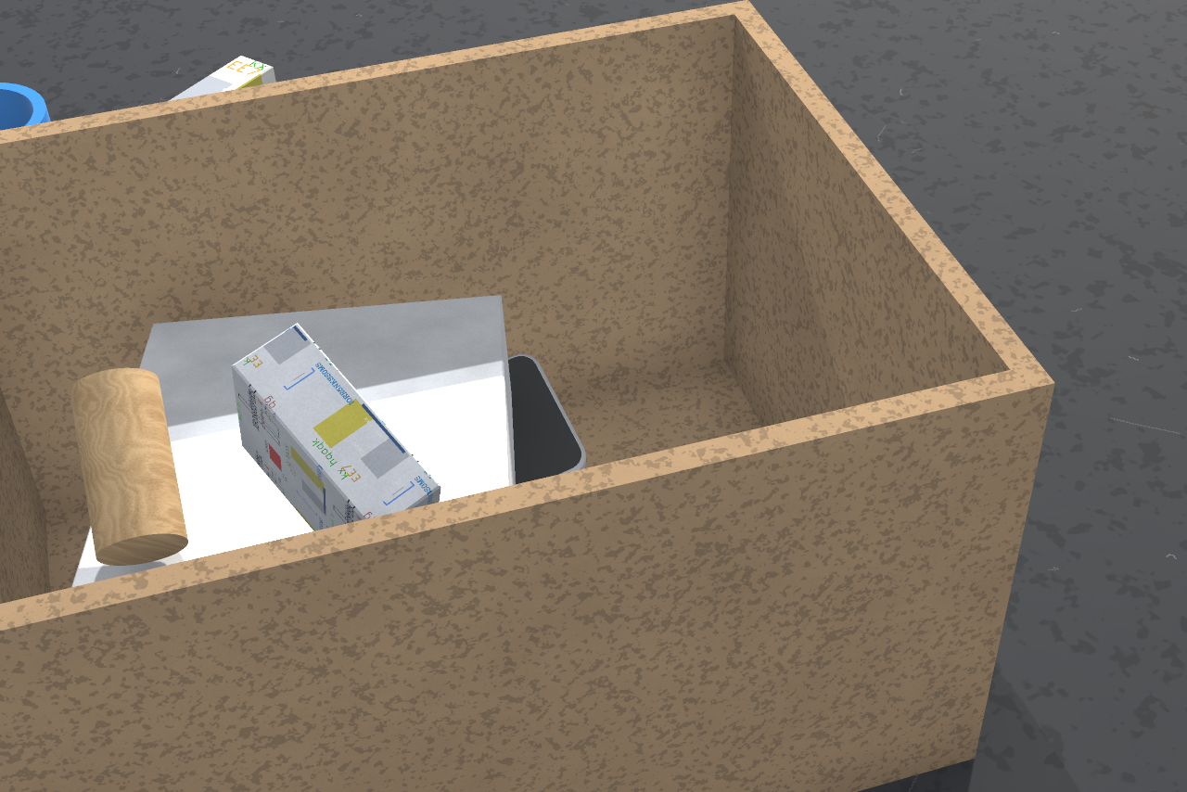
[request] what is distance of the box at (323, 437) to the camera
[centimetres] A rough figure will do.
[reply] 55
[request] Can you tell how far the cylinder at (127, 466) is from the camera? [centimetres] A rough figure will do.
[reply] 59
[request] Estimate the distance from the camera to the spot at pixel (237, 73). [centimetres] A rough figure will do.
[reply] 103
[request] Which would the camera see as farther away: the spot at pixel (935, 478) or the spot at pixel (168, 419)?
[reply] spot at pixel (168, 419)
[request] Estimate the distance from the camera to the spot at pixel (830, 631). [centimetres] A rough figure will do.
[reply] 62
[request] The spot at pixel (494, 540) is it farther from camera than the spot at pixel (862, 312)? (yes/no)
[reply] no
[request] Tell me the distance from the camera to the spot at pixel (53, 364). [centimetres] A rough figure will do.
[reply] 78
